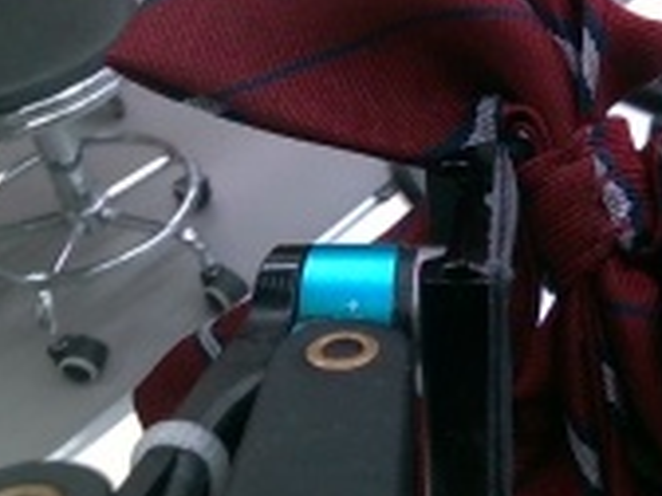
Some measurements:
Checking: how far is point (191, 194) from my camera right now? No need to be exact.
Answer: 1.3 m
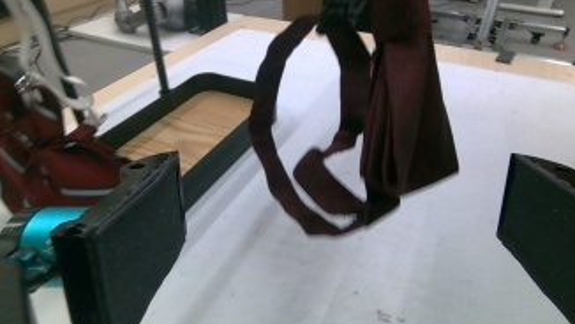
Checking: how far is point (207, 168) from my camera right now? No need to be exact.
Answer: 0.3 m
